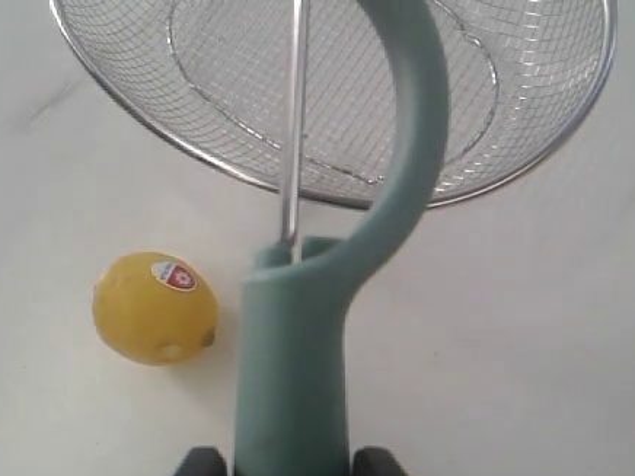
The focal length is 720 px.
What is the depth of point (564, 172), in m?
0.382
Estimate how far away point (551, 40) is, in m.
0.368
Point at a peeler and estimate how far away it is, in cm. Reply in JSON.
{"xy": [296, 438], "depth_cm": 10.9}
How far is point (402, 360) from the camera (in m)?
0.368
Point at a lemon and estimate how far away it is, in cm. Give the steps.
Position in the image: (155, 306)
Opposite edges: (93, 308), (219, 308)
Size in the image = 219 − 93 = 126 px
Physical size ≈ 6.1 cm
Depth = focal length × physical size ÷ size in the image = 720 × 6.1 ÷ 126 = 34.9 cm
